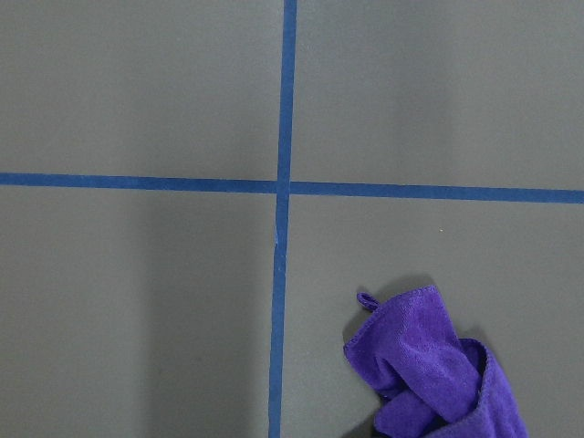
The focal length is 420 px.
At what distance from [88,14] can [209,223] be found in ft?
0.631

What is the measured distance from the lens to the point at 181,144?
33.4cm

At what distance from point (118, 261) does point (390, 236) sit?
0.217 metres

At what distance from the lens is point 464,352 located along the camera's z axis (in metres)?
0.319

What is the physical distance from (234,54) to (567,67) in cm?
25.6

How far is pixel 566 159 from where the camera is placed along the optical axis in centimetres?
32.1

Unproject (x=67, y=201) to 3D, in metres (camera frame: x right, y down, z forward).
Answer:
(-0.182, -0.013, 0.339)

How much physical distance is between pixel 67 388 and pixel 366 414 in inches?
9.55

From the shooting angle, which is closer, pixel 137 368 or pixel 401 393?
pixel 401 393

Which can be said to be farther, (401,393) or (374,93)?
(374,93)

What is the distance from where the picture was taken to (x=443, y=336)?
0.315 m

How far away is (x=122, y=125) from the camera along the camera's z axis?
0.335m

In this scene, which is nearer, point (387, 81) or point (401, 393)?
point (401, 393)

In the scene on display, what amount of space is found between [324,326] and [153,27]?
10.69 inches

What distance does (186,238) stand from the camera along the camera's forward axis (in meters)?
0.335

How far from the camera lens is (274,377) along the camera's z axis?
0.335 metres

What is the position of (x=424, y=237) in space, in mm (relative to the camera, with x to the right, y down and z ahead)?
(102, 16, 328)

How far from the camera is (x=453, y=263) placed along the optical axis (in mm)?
328

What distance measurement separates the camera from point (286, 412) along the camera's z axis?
33.6cm

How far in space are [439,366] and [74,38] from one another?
0.371 meters

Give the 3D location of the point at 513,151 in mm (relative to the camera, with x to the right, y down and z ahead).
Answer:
(169, -50, 323)
